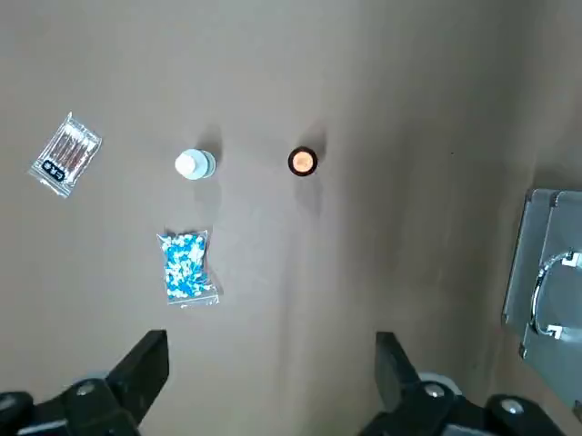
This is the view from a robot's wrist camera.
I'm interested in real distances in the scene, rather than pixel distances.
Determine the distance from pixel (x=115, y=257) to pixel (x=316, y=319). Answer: Roughly 381 mm.
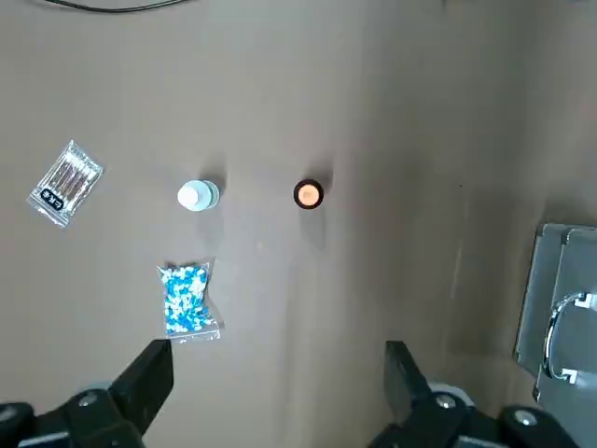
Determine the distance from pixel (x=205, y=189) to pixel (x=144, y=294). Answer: Roughly 233 mm.
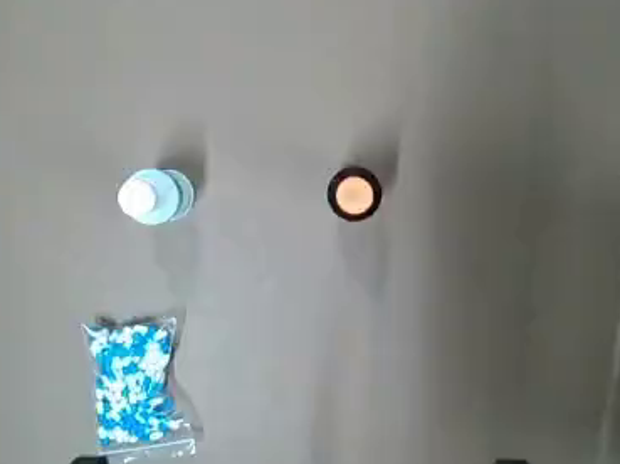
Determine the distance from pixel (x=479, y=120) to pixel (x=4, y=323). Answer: Roughly 487 mm.
